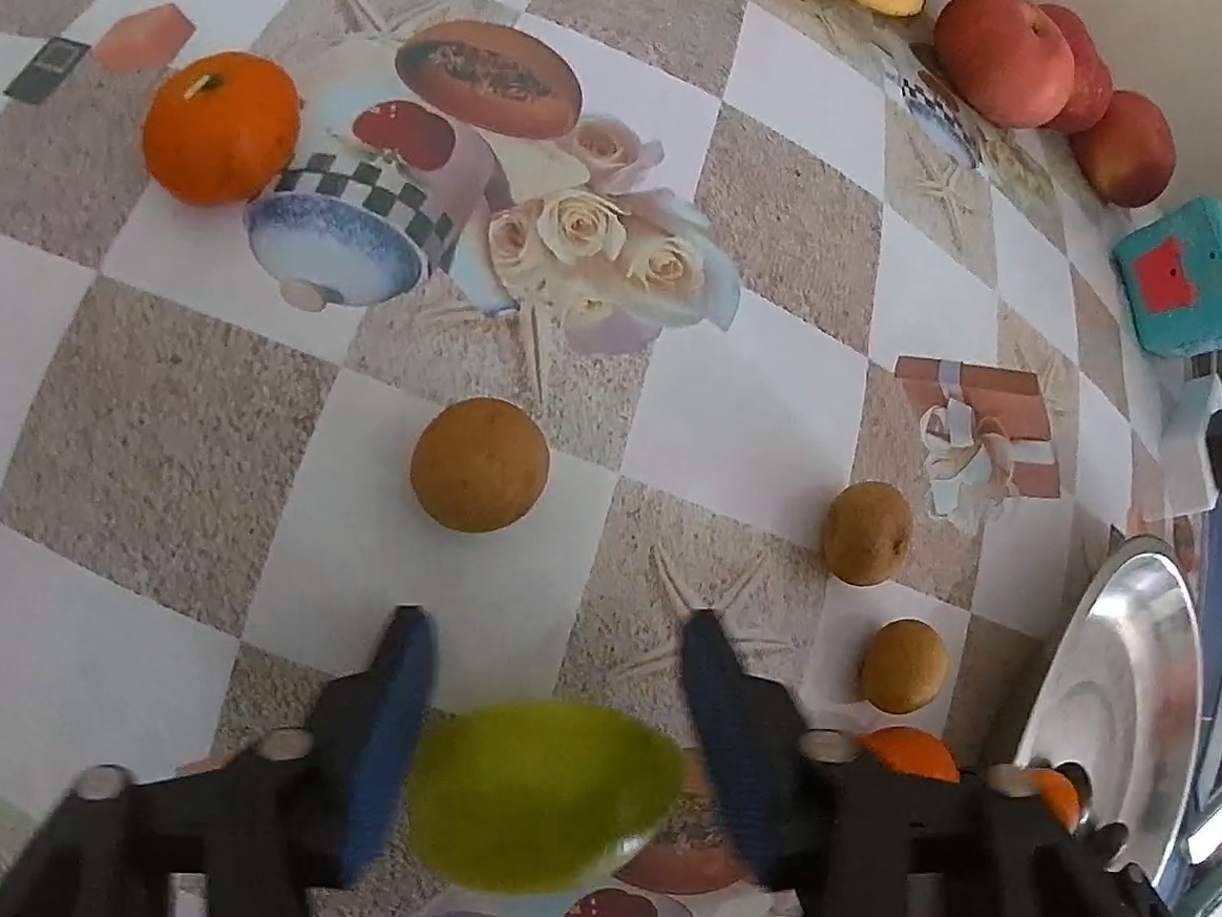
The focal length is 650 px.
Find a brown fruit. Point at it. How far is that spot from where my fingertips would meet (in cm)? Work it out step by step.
Where the fingertips would meet: at (549, 620), depth ≈ 13.1 cm
Brown fruit: at (478, 458), depth ≈ 11.8 cm
Forward = object depth - fingertip depth = 11.8 - 13.1 = -1.3 cm
Right of the fingertips ≈ -1.3 cm
Down from the fingertips ≈ -3.4 cm
Distance = √(forward² + right² + down²) = √((-1.3)² + (-1.3)² + (-3.4)²) = 3.9 cm
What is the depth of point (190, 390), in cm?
12.3
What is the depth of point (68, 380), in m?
0.114
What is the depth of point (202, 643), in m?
0.115
